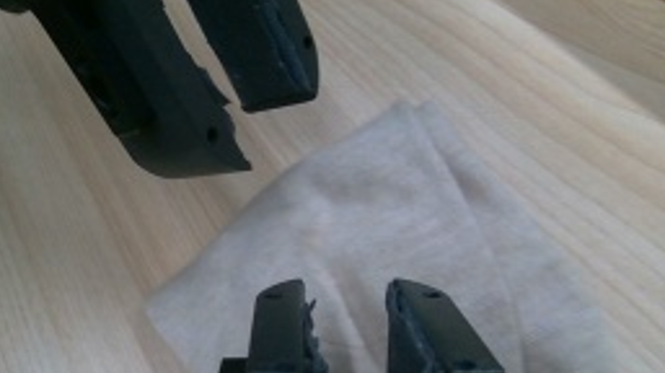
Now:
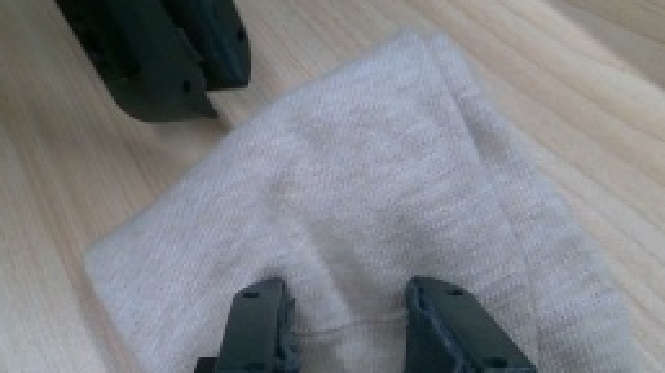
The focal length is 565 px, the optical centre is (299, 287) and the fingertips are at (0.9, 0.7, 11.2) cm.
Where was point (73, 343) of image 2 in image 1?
[161, 372]
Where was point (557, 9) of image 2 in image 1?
[575, 56]
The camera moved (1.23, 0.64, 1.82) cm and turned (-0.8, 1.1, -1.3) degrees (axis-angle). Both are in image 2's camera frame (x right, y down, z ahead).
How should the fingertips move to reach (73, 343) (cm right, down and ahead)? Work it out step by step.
In image 1: (161, 372)
Lens distortion: small
With the camera's turn undone = (161, 372) rotated by (0.8, -1.1, 1.3) degrees = (148, 361)
Parallax in x = 148 - 73 = 75 px
Pixels from centre = 148 - 299 = -151 px
Depth = (focal length × move right - pixels from centre × move ahead) / parallax = (565 × 1.23 - (-151) × 1.82) / 75 = (694.95 - (-274.82)) / 75 = 969.77 / 75 = 12.9 cm
Right of the camera = (x - centre x) × depth / focal length = (73 - 299) × 12.9 / 565 = -5.2 cm
Down from the camera = (y - centre y) × depth / focal length = (343 - 287) × 12.9 / 565 = 1.3 cm
Offset = (right, down, depth) - fingertips = (-5.2, 1.3, 12.9) - (0.9, 0.7, 11.2) = (-6.1, 0.6, 1.7) cm
Is that point where the fingertips would close? no
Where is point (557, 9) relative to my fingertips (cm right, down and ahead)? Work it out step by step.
In image 1: (575, 56)
Lens distortion: small
With the camera's turn undone = (575, 56) rotated by (0.8, -1.1, 1.3) degrees = (568, 55)
Parallax in y = 55 - 9 = 46 px
Pixels from centre = 55 - 287 = -232 px
Depth = (focal length × move down - pixels from centre × move ahead) / parallax = (565 × 0.64 - (-232) × 1.82) / 46 = (361.6 - (-422.24)) / 46 = 783.84 / 46 = 17.0 cm
Right of the camera ≈ 7.9 cm
Down from the camera ≈ -8.5 cm
Offset = (right, down, depth) - fingertips = (7.9, -8.5, 17.0) - (0.9, 0.7, 11.2) = (7.0, -9.2, 5.8) cm
Is that point where the fingertips would close? no
